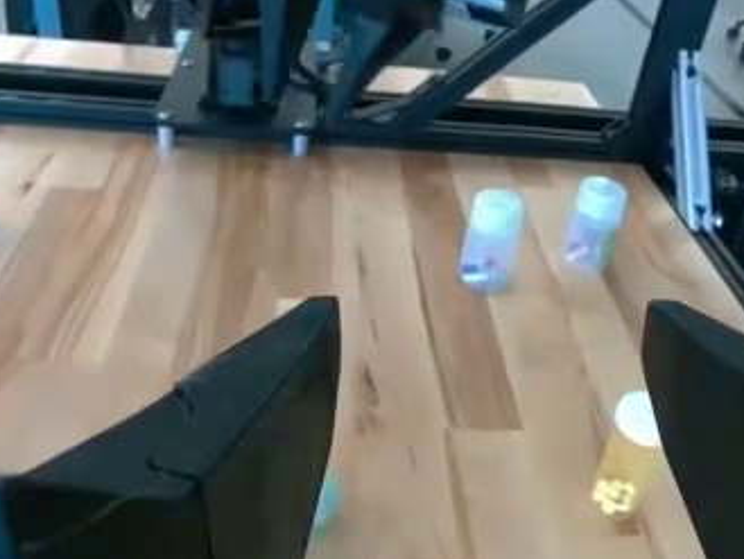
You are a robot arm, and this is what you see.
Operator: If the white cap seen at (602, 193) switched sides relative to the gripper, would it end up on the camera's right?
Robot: No.
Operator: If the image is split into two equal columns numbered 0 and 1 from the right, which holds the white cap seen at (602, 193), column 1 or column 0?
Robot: Column 0.
